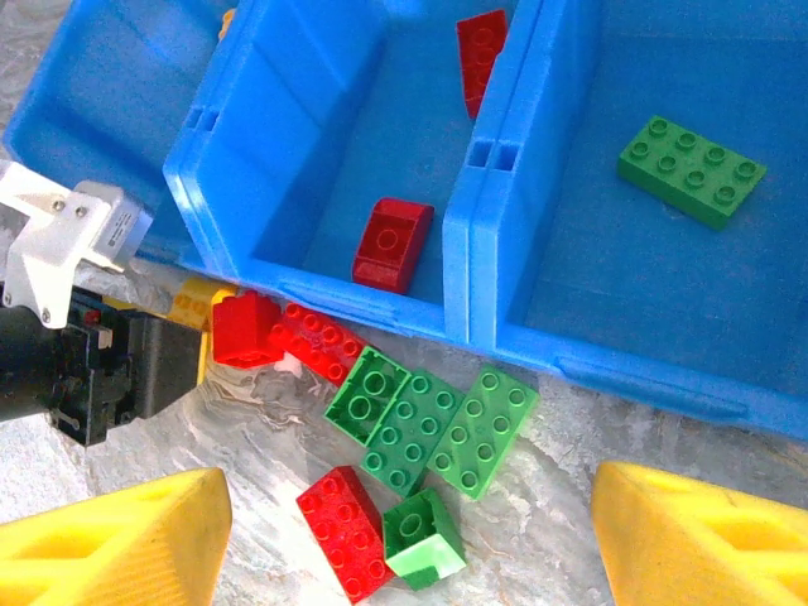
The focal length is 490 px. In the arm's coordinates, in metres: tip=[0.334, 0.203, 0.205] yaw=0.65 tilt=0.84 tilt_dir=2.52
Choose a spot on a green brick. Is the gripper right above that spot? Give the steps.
Green brick: at (477, 438)
Where the gripper would land: (522, 482)
Gap right in the picture ≈ -0.019 m
Gap up in the picture ≈ 0.022 m
Picture right, in the arm's axes = (cos(yaw), sin(yaw)) = (cos(0.65), sin(0.65)) = (0.796, 0.605)
Picture up, in the arm's axes = (-sin(yaw), cos(yaw)) = (-0.605, 0.796)
Move = gap right * picture right + gap up * picture up = -0.019 * (0.796, 0.605) + 0.022 * (-0.605, 0.796) = (-0.028, 0.006) m
New position = tip + move = (0.334, 0.203) + (-0.028, 0.006) = (0.306, 0.209) m
Distance to move = sqrt((-0.028)^2 + 0.006^2) = 0.029 m
Lined up (within 0.02 m)? 0.029 >= 0.02, so no
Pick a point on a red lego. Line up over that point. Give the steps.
Red lego: at (344, 518)
Where the gripper would land: (522, 482)
Gap right in the picture ≈ -0.093 m
Gap up in the picture ≈ -0.017 m
Picture right, in the arm's axes = (cos(yaw), sin(yaw)) = (cos(0.65), sin(0.65)) = (0.796, 0.605)
Picture up, in the arm's axes = (-sin(yaw), cos(yaw)) = (-0.605, 0.796)
Move = gap right * picture right + gap up * picture up = -0.093 * (0.796, 0.605) + (-0.017) * (-0.605, 0.796) = (-0.064, -0.070) m
New position = tip + move = (0.334, 0.203) + (-0.064, -0.070) = (0.270, 0.133) m
Distance to move = sqrt((-0.064)^2 + (-0.070)^2) = 0.095 m
Lined up before the move (within 0.02 m)? 0.095 >= 0.02, so no
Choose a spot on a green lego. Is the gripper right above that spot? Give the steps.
Green lego: at (679, 167)
Where the gripper would land: (522, 482)
Gap right in the picture ≈ 0.100 m
Gap up in the picture ≈ 0.154 m
Picture right, in the arm's axes = (cos(yaw), sin(yaw)) = (cos(0.65), sin(0.65)) = (0.796, 0.605)
Picture up, in the arm's axes = (-sin(yaw), cos(yaw)) = (-0.605, 0.796)
Move = gap right * picture right + gap up * picture up = 0.100 * (0.796, 0.605) + 0.154 * (-0.605, 0.796) = (-0.014, 0.183) m
New position = tip + move = (0.334, 0.203) + (-0.014, 0.183) = (0.320, 0.386) m
Distance to move = sqrt((-0.014)^2 + 0.183^2) = 0.184 m
Lined up (within 0.02 m)? 0.184 >= 0.02, so no
